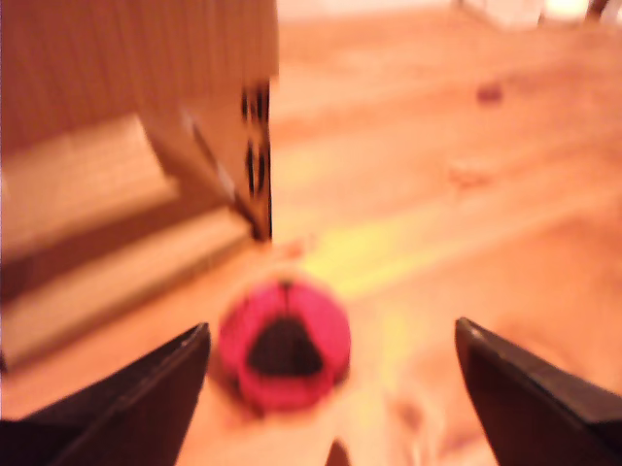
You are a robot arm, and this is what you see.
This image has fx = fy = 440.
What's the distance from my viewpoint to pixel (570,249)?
The depth is 10.9 inches.
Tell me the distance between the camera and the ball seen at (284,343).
8.4 inches, roughly.
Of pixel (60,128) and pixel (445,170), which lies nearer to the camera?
That's pixel (60,128).
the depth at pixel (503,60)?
Looks like 18.5 inches.
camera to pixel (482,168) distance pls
The depth is 13.1 inches.
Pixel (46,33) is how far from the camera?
5.5 inches from the camera.
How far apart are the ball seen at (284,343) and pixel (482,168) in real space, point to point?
It comes to 8.3 inches.
